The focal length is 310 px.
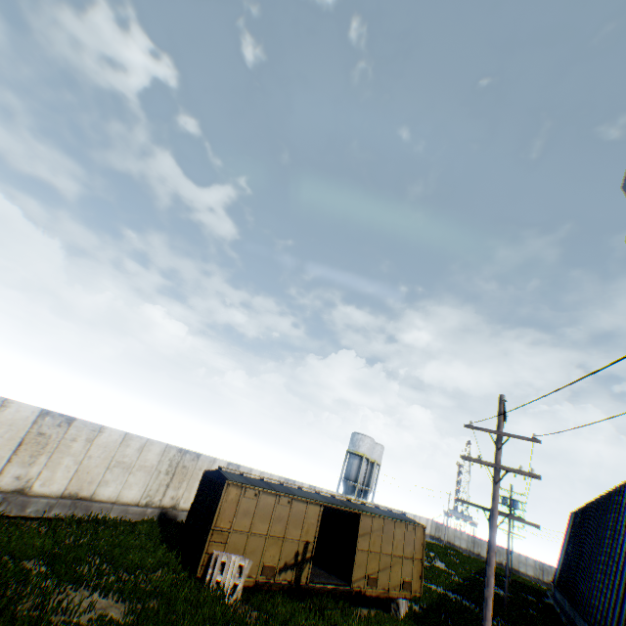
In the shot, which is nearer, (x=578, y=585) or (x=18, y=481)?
(x=18, y=481)

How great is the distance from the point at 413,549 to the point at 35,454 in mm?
18888

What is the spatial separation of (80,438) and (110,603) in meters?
6.66

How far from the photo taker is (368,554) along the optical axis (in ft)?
51.9

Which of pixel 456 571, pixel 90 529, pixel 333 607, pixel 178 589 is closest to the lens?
pixel 178 589

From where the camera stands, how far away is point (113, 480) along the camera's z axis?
14477 mm

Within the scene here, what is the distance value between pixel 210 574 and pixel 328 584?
587cm

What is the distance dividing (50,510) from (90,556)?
12.1ft

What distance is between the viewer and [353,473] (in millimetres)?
51750

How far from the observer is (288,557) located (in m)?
13.6

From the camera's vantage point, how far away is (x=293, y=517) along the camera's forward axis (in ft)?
46.7

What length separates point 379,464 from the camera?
5712cm

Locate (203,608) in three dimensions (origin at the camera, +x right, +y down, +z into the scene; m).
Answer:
(-3.44, 9.33, 9.87)

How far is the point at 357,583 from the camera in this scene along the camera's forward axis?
49.6 feet

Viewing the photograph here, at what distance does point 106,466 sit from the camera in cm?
1418

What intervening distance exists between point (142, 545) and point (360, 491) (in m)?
50.2

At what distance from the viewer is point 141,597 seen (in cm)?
955

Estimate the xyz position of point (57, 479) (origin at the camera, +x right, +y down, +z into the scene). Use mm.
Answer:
(-10374, 6764, 12695)

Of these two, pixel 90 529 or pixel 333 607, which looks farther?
pixel 333 607

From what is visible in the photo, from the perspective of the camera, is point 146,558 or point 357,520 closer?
point 146,558

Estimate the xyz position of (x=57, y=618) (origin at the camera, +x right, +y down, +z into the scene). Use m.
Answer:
(-6.33, 7.56, 7.75)

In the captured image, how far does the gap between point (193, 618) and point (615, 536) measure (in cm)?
2703

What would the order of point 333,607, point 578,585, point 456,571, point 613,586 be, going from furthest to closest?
point 456,571
point 578,585
point 613,586
point 333,607
